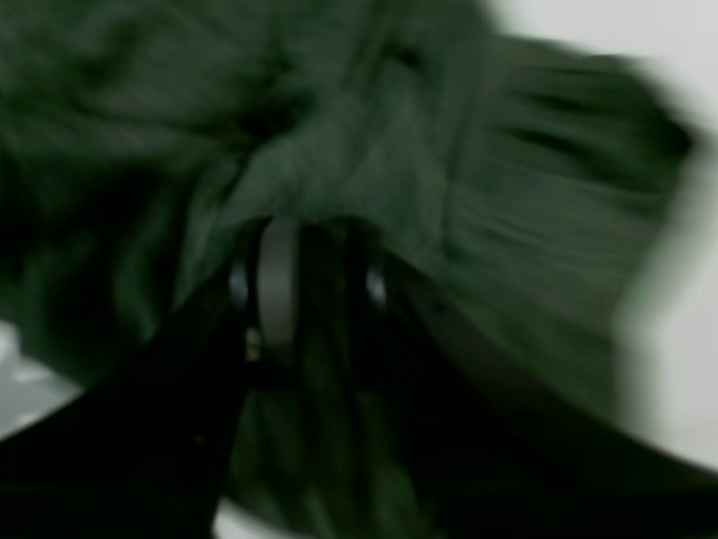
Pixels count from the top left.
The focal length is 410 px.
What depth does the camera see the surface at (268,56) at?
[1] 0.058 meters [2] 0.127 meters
2
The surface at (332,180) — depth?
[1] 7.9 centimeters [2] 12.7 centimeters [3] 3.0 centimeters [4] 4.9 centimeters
2
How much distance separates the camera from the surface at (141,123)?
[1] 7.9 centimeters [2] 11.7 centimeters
2
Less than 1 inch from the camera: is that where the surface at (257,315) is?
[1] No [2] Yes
1
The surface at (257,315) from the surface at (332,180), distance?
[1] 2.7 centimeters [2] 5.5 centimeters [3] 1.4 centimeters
2
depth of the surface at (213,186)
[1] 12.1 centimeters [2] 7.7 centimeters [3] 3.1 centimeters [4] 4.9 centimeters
1
